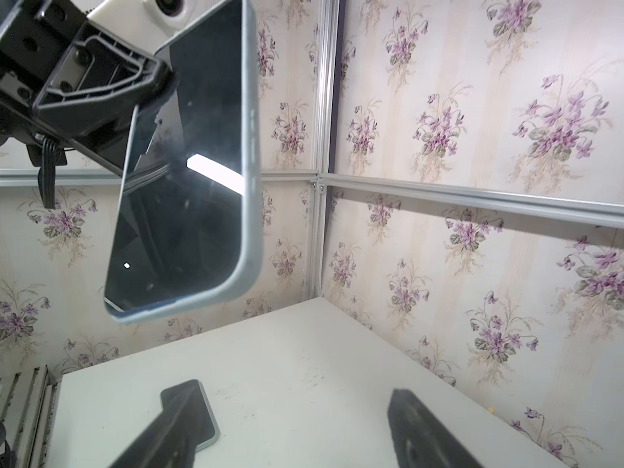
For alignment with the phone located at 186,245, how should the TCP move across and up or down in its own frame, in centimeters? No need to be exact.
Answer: The gripper should go 4 cm to the left and 4 cm up.
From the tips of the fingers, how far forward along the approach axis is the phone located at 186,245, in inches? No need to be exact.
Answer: About 1 in along the axis.
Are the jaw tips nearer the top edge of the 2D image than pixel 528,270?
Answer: No.
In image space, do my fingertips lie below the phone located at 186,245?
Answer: Yes.
